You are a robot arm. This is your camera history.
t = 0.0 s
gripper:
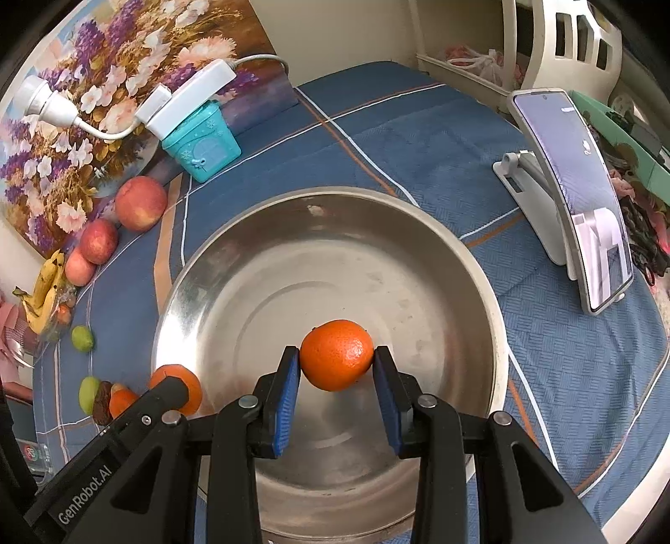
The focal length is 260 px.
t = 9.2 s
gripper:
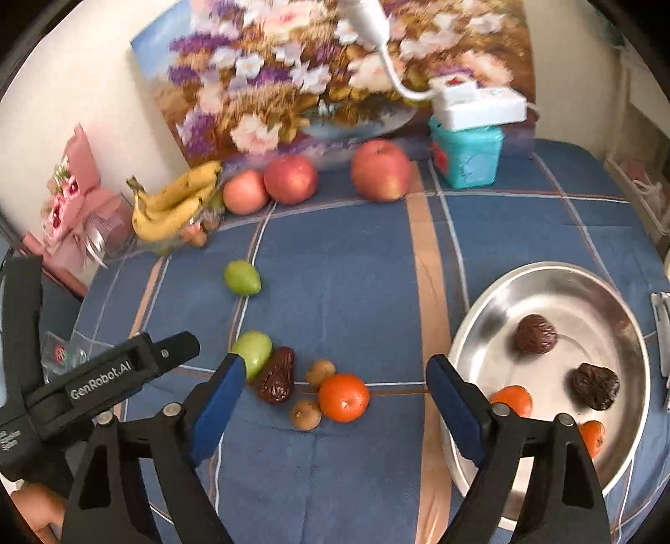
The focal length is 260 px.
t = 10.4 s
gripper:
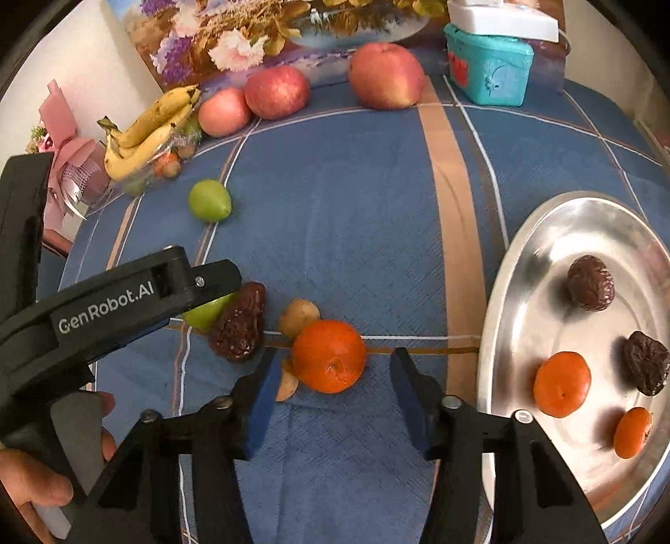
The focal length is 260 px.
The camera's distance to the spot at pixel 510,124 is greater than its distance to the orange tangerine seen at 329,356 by 0.042 metres.
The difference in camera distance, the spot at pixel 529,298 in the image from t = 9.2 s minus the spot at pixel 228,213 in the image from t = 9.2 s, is -0.207 metres.
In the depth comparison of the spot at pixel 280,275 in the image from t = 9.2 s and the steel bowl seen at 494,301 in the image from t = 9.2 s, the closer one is the steel bowl seen at 494,301 in the image from t = 9.2 s.
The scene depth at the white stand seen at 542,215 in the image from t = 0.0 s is 0.152 metres.
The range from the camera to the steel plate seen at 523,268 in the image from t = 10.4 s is 0.114 metres.
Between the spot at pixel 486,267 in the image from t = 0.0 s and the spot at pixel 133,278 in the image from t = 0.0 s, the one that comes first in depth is the spot at pixel 486,267 in the image from t = 0.0 s.
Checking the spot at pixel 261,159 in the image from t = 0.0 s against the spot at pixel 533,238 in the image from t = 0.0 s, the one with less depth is the spot at pixel 533,238 in the image from t = 0.0 s.
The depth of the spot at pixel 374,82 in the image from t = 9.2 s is 0.258 metres.
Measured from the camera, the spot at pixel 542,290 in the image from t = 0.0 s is 0.137 metres away.
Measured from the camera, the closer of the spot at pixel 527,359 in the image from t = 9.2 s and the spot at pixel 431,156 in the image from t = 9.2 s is the spot at pixel 527,359 in the image from t = 9.2 s.
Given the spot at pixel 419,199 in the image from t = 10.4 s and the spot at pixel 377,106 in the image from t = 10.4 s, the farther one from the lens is the spot at pixel 377,106 in the image from t = 10.4 s.
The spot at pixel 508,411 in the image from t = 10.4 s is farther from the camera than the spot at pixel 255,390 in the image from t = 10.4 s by 0.023 metres.
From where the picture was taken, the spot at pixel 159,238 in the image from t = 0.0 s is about 0.258 metres away.
